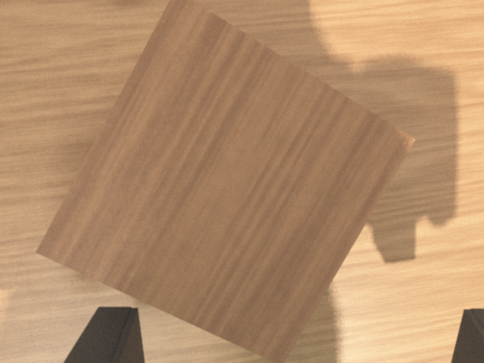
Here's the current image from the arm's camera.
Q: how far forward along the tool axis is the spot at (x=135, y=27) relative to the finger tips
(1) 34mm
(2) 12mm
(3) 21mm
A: (1) 34mm
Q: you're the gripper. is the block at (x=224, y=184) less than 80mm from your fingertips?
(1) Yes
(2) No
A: (1) Yes
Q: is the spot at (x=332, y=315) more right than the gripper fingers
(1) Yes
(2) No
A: (1) Yes
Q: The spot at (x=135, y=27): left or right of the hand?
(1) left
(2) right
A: (1) left
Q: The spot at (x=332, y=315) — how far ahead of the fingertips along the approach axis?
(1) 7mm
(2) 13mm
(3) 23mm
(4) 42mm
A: (3) 23mm
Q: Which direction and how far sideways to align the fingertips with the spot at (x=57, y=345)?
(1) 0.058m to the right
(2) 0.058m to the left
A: (2) 0.058m to the left
